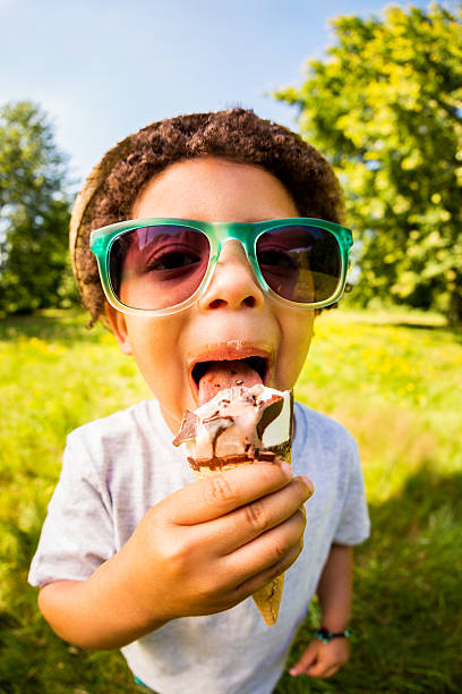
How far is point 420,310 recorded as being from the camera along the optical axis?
1236 inches

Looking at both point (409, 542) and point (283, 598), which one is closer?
point (283, 598)

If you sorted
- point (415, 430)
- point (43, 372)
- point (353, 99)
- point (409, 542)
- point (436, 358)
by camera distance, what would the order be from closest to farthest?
point (409, 542) → point (415, 430) → point (43, 372) → point (436, 358) → point (353, 99)

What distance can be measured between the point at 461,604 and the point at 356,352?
217 inches

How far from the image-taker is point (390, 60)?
14.1 m

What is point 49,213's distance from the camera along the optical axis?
26.0m

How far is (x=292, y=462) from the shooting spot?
1503mm

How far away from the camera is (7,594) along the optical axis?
207 centimetres

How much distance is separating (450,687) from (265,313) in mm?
2177

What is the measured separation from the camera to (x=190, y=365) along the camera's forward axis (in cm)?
108

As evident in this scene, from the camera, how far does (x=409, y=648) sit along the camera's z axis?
2.09 meters

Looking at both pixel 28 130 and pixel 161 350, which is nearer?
pixel 161 350

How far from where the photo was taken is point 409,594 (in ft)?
7.59

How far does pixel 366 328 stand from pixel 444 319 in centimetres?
1485

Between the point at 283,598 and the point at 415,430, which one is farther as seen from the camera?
the point at 415,430

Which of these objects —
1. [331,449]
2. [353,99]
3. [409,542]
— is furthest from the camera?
[353,99]

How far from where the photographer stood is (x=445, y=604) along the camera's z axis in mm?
2281

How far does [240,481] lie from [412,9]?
1862 centimetres

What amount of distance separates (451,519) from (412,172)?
46.9ft

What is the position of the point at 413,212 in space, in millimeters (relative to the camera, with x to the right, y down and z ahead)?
(6658, -4885, 14578)

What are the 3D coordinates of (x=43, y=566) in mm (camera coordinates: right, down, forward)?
(-575, 673, 1229)

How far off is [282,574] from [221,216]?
941mm

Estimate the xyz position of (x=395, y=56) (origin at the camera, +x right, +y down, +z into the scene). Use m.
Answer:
(5.49, -9.67, 13.34)
